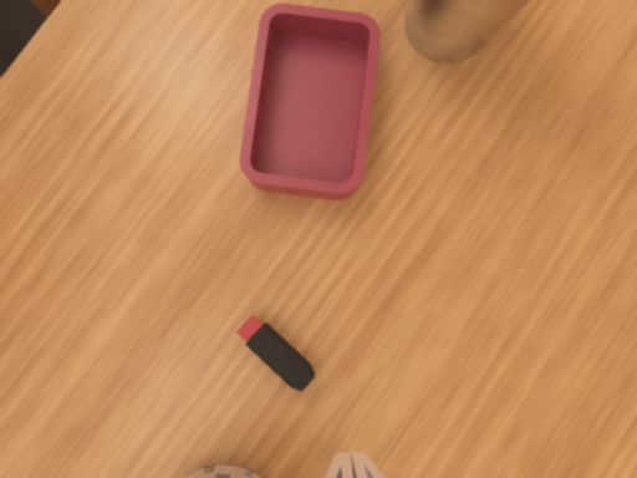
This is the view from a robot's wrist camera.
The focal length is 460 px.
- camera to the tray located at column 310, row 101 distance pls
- Approx. 10.4 inches.
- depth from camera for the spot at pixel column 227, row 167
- Approx. 10.4 inches.
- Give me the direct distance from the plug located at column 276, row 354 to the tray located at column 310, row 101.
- Approx. 5.6 inches.
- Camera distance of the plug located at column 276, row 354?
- Approx. 9.6 inches.
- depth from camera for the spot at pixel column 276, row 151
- Approx. 10.3 inches.
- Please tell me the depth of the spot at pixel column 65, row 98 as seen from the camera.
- Approx. 10.5 inches.
